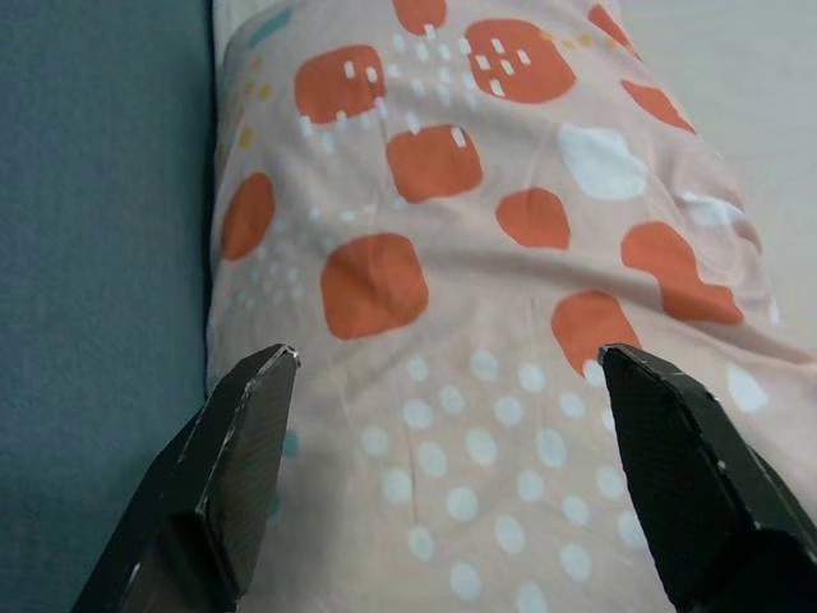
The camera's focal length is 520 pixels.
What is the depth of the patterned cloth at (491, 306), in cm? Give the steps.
Real size ≈ 32.5 cm
Edges: (212, 306), (774, 306)
Apparent size = 774 − 212 = 562 px
Distance from the camera = focal length × real size / apparent size = 520 × 32.5 / 562 = 30.1 cm
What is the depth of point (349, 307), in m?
0.269
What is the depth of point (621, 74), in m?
0.345
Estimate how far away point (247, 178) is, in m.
0.336
